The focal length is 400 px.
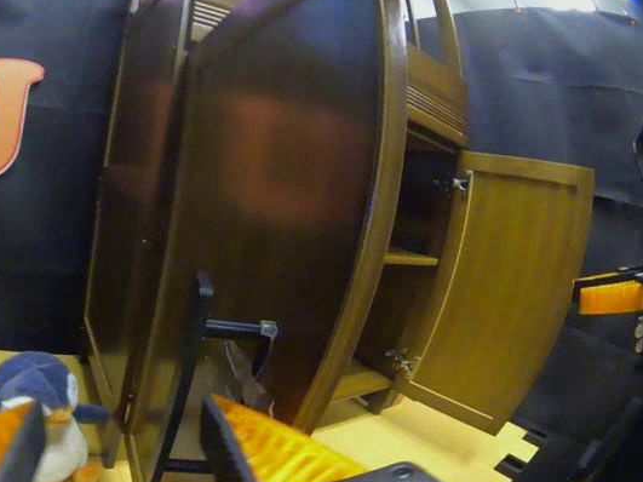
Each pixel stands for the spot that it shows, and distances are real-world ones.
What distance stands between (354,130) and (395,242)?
0.647 metres

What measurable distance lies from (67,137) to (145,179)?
401mm

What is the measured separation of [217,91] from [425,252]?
55.7 cm

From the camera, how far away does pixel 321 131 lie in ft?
0.591

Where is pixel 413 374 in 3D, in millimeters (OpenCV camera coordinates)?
(203, 277, 707)

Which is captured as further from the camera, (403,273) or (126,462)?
(403,273)

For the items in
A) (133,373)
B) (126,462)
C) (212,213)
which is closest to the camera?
(212,213)

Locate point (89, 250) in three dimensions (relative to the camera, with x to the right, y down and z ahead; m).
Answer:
(-0.451, 0.022, 0.658)

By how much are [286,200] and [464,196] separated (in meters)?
0.555

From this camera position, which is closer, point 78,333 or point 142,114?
point 142,114

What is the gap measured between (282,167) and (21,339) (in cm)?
74.6

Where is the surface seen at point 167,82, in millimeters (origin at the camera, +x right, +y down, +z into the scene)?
(-136, -178, 329)

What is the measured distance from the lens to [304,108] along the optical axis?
19.1 centimetres

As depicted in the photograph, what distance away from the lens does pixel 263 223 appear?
0.218m

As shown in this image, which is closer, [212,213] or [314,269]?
[314,269]

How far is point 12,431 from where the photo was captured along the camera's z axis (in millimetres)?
80

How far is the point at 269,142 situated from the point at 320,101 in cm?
4.9

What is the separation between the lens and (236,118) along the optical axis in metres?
0.249

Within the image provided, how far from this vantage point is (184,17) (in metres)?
0.308

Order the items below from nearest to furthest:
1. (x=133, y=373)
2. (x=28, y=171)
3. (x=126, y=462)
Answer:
(x=133, y=373) < (x=126, y=462) < (x=28, y=171)

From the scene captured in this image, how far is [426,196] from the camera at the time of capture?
2.419ft

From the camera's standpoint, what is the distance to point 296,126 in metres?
0.197

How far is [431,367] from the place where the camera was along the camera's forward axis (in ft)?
2.263
